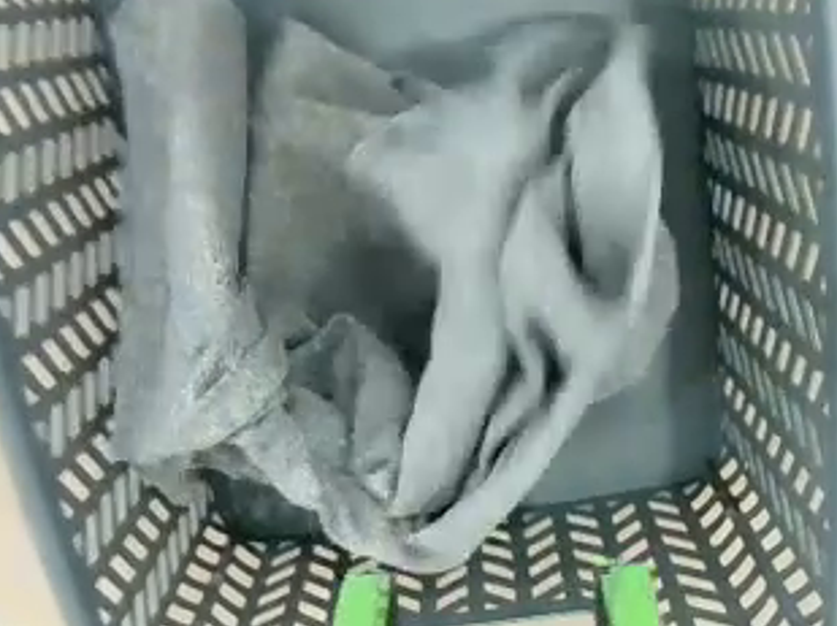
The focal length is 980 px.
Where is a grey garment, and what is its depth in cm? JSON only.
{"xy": [472, 231], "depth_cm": 25.8}
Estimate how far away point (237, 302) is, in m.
0.253
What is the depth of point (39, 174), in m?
0.262
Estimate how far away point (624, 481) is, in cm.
37.6
